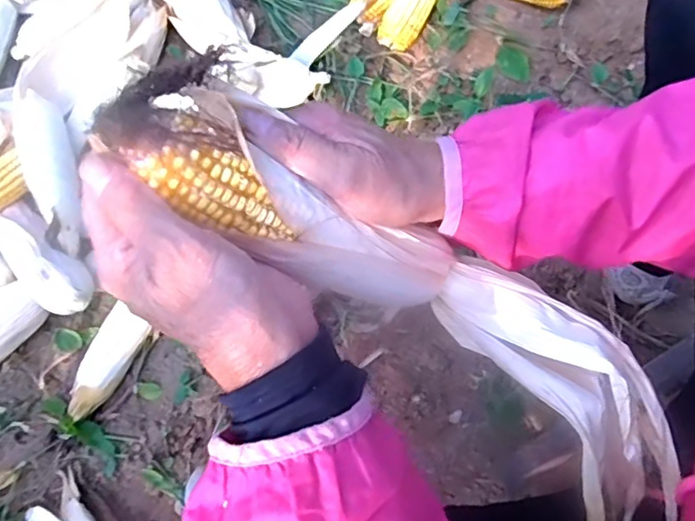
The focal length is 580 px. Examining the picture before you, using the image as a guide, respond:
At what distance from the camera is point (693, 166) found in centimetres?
28.6

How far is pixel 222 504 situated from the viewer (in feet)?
0.813

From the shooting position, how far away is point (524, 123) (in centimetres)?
30.5

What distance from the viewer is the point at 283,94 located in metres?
0.731

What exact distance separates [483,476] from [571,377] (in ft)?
1.193

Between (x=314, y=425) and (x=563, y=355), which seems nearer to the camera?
(x=314, y=425)

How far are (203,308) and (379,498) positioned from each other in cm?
10.6

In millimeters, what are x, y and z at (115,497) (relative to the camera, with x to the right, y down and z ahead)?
(-268, 275, 691)

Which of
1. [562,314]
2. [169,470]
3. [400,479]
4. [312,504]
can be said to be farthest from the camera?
[169,470]

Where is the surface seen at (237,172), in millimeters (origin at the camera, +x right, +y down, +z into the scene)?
(-50, -40, 268)

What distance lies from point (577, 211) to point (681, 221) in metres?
0.056

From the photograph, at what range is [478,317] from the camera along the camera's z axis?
0.351 metres

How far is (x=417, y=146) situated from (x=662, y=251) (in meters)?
0.149

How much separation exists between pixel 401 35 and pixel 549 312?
0.526m

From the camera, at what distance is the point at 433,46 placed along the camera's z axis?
76.0 cm

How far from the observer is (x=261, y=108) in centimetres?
28.8

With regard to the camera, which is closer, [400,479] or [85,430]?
[400,479]

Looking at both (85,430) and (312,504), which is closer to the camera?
(312,504)

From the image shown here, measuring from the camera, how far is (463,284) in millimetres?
367

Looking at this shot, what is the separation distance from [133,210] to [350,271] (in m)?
0.120

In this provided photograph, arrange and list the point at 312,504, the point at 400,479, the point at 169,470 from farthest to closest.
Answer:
the point at 169,470 → the point at 400,479 → the point at 312,504

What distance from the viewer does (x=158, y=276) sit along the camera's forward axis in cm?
24.2

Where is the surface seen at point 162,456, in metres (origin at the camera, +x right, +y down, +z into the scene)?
(-0.213, 0.228, 0.686)
